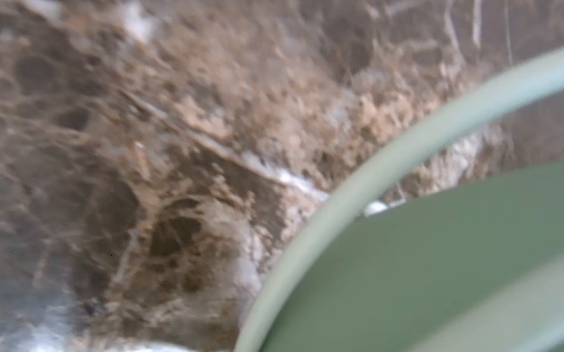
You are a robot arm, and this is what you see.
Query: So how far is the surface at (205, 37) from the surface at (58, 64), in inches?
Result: About 1.4 in apart.
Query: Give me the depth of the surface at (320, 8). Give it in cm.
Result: Roughly 9.5 cm.
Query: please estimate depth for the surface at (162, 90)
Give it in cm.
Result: The surface at (162, 90) sits about 8.0 cm away.
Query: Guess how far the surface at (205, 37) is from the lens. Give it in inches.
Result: Approximately 3.3 in.
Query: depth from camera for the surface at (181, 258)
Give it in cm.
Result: Roughly 8.9 cm.
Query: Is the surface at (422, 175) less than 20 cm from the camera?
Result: yes
